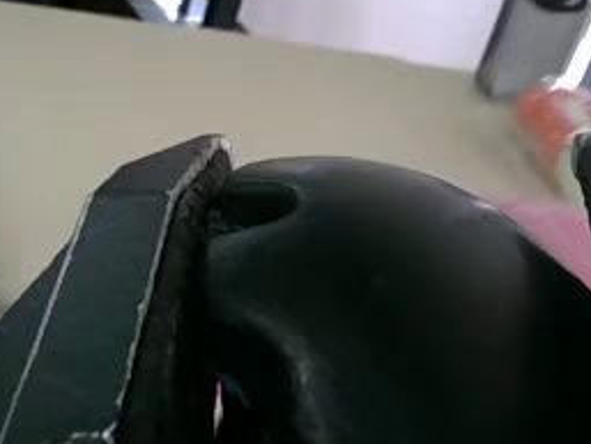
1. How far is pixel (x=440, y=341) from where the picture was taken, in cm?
The camera is 7.3 cm from pixel (x=440, y=341).
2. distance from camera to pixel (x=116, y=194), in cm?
I'd say 8.0 cm.
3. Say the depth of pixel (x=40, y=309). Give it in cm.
Looks like 6.8 cm.
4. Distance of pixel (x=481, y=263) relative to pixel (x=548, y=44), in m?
It comes to 0.870 m.
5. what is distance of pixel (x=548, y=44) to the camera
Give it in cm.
Maybe 89.7 cm.
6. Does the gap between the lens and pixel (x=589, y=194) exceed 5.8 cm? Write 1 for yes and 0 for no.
1
